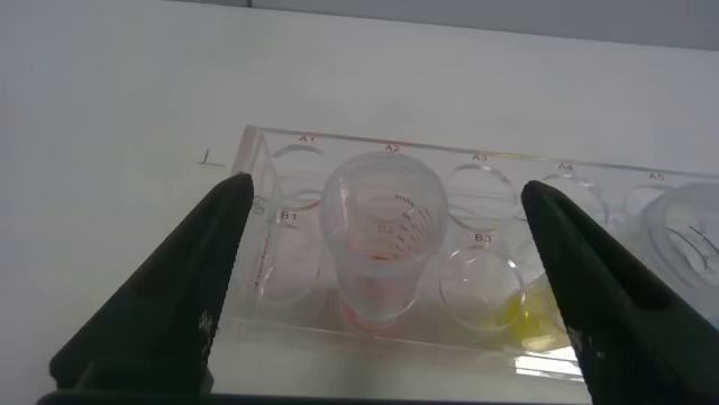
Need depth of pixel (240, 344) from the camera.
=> 18.4 cm
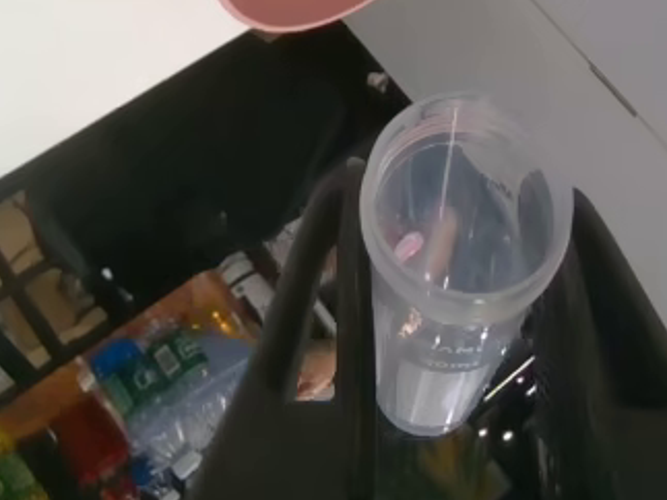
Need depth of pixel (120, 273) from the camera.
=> 92.2 cm
